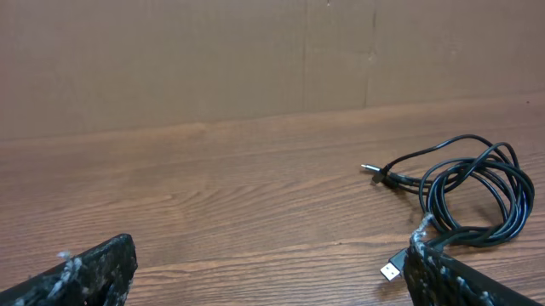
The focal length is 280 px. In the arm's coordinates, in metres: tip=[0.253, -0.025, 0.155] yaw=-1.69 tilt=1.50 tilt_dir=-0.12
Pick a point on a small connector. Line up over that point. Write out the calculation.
Small connector: pixel (392, 269)
Spot straight below the gripper: below the picture
Offset right in the picture ≈ 0.101 m
Offset up in the picture ≈ 0.093 m
Picture right, in the arm's axes = (cos(yaw), sin(yaw)) = (cos(-1.69), sin(-1.69)) = (-0.119, -0.993)
Picture up, in the arm's axes = (-sin(yaw), cos(yaw)) = (0.993, -0.119)
Move = offset right * picture right + offset up * picture up = 0.101 * (-0.119, -0.993) + 0.093 * (0.993, -0.119) = (0.080, -0.111) m
Target = tip + move = (0.253, -0.025) + (0.080, -0.111) = (0.333, -0.136) m
Length of the move = sqrt(0.080^2 + (-0.111)^2) = 0.137 m
Lined up before the move (within 0.02 m)? 0.137 >= 0.02, so no
